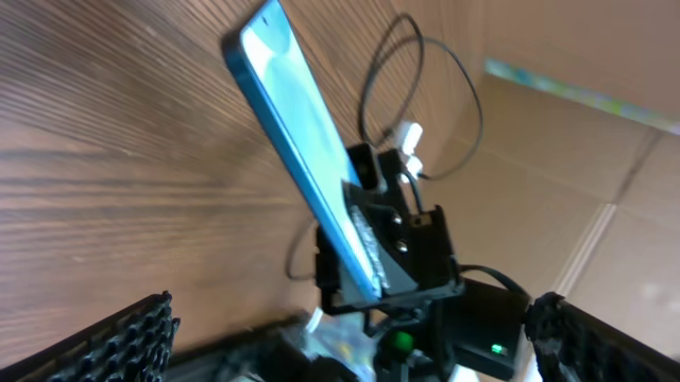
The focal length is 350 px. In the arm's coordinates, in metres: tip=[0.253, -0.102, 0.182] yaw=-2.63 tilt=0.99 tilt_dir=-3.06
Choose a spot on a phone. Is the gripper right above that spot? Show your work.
Phone: pixel (266, 59)
Where the gripper would land: (27, 91)
Offset right in the picture ~ 0.048 m
Offset up in the picture ~ 0.035 m
Picture right, in the arm's axes = (cos(yaw), sin(yaw)) = (cos(-2.63), sin(-2.63)) = (-0.872, -0.490)
Picture up, in the arm's axes = (-sin(yaw), cos(yaw)) = (0.490, -0.872)
Move = offset right * picture right + offset up * picture up = 0.048 * (-0.872, -0.490) + 0.035 * (0.490, -0.872) = (-0.025, -0.054) m
Goal = tip + move = (0.253, -0.102) + (-0.025, -0.054) = (0.228, -0.156) m
Distance to move = sqrt((-0.025)**2 + (-0.054)**2) = 0.060 m
Lined up (within 0.02 m)? 0.060 >= 0.02, so no
